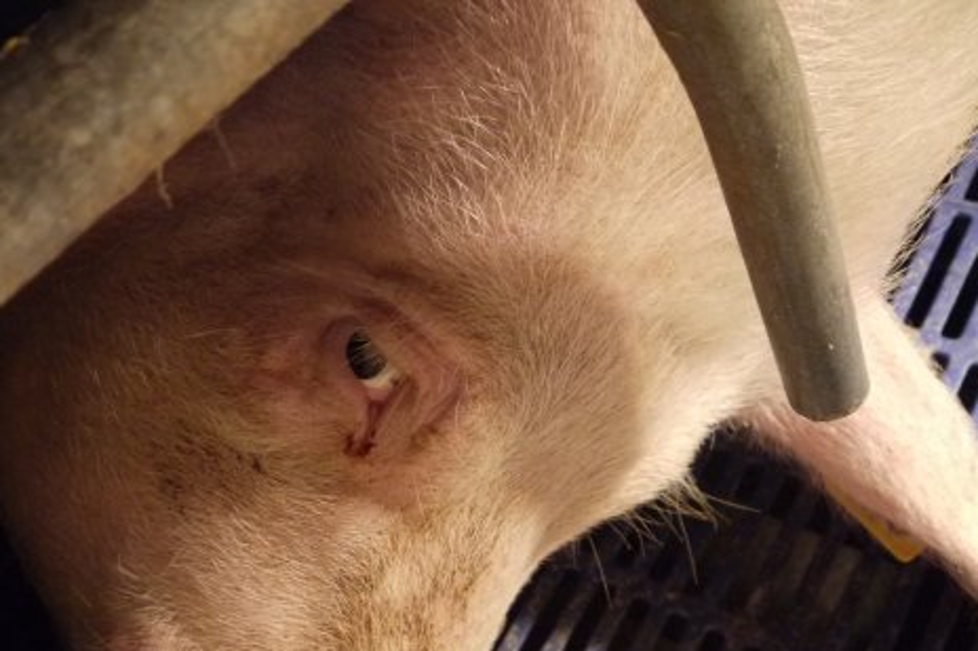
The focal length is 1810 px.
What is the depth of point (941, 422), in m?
0.866
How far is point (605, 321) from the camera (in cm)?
64.7
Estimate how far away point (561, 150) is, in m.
0.625
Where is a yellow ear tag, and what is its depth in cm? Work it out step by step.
Position in the image: (879, 529)
Edge pixels: (825, 487), (920, 555)
Size in pixels = √((920 − 825)² + (555 − 487)²) = 117 px
True size ≈ 5.5 cm
Distance from the camera = focal length × true size ÷ size in pixels = 1810 × 5.5 ÷ 117 = 85.1 cm
